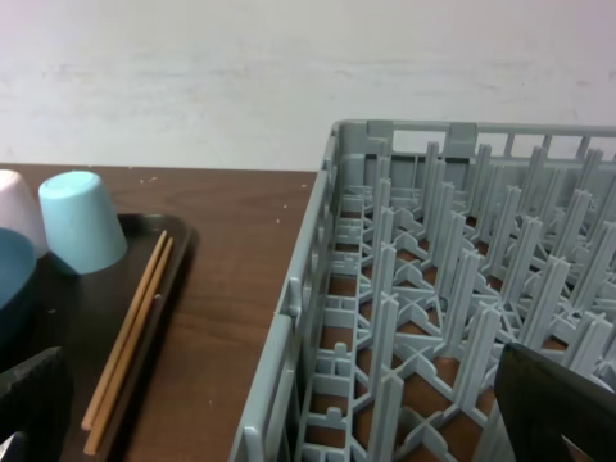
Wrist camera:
If the gripper moves 40 centimetres forward, will its fingertips undershoot the chopsticks at [128, 340]? Answer: no
As pictured, are the gripper fingers to the right or the left of the chopsticks at [128, 340]? Answer: right
Tell me: does a rightward step of the gripper take it away from the rack at [456, 297]? Answer: no
Will moving the gripper forward by 28 centimetres overshoot the rack at [456, 297] at the fingertips? Answer: yes
